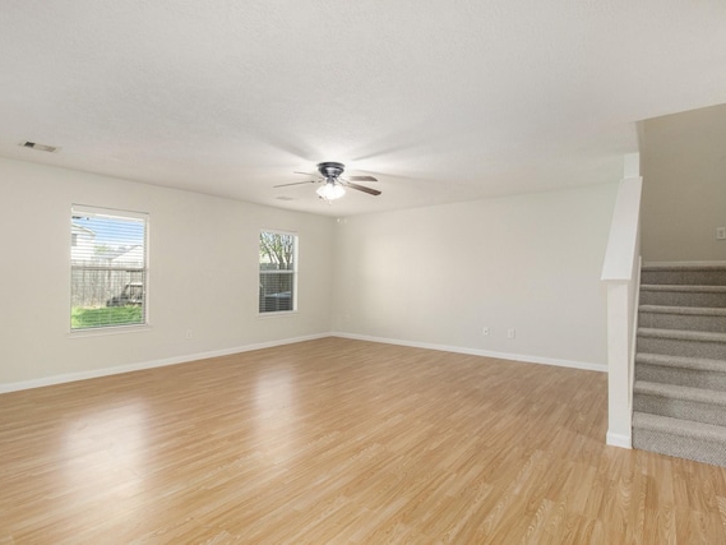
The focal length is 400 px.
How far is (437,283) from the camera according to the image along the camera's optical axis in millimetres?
6709

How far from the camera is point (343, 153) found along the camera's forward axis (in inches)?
151

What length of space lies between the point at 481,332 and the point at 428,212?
2168 mm

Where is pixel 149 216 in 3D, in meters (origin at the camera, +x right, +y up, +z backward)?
(-2.85, 0.75, -5.25)

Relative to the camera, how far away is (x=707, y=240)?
4912 mm

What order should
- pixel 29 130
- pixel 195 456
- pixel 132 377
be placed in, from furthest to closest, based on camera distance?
pixel 132 377, pixel 29 130, pixel 195 456

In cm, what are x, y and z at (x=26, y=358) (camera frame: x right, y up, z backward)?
(-365, -92, -421)

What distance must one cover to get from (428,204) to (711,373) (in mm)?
4351

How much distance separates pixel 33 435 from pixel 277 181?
11.4 feet

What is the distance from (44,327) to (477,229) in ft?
19.1

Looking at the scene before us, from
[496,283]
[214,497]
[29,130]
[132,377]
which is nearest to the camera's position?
[214,497]

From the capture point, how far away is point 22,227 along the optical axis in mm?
4194

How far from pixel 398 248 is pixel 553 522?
17.8 ft

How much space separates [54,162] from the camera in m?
4.25

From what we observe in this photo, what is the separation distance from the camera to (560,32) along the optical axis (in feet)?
6.53

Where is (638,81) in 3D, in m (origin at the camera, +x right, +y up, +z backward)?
(1.68, 1.17, -2.49)

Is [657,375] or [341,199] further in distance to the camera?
[341,199]

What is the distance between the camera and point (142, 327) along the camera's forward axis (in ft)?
17.1

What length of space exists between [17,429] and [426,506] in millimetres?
3240

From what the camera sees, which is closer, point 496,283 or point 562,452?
point 562,452

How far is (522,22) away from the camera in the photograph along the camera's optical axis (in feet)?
6.27

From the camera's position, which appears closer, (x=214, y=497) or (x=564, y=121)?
(x=214, y=497)

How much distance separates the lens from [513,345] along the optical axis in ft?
19.6
